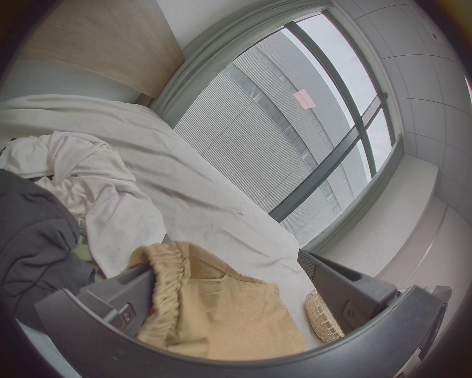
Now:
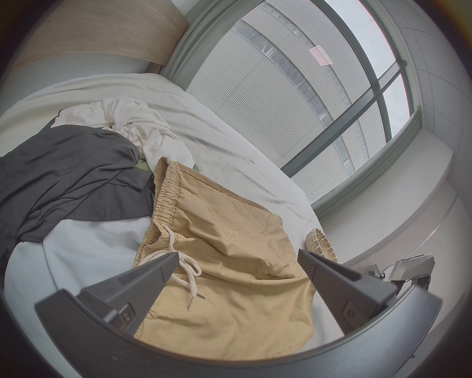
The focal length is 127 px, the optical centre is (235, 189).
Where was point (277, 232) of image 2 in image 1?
[276, 310]
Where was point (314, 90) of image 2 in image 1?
[300, 134]
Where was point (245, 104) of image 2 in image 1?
[233, 148]
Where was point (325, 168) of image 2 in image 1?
[313, 211]
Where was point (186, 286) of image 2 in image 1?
out of view
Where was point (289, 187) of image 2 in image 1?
[281, 236]
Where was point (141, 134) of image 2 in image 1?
[87, 194]
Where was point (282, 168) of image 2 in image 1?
[269, 213]
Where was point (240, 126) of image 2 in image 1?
[226, 170]
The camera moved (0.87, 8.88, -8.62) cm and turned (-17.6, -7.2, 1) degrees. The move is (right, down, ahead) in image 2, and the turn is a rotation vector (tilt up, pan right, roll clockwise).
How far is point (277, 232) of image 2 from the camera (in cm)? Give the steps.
Same point in image 1: (276, 310)
Lens distortion: too large to triangulate
Depth ≈ 42.0 cm
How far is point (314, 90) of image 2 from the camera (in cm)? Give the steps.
Same point in image 1: (300, 134)
Lens distortion: too large to triangulate
Depth ≈ 91.4 cm
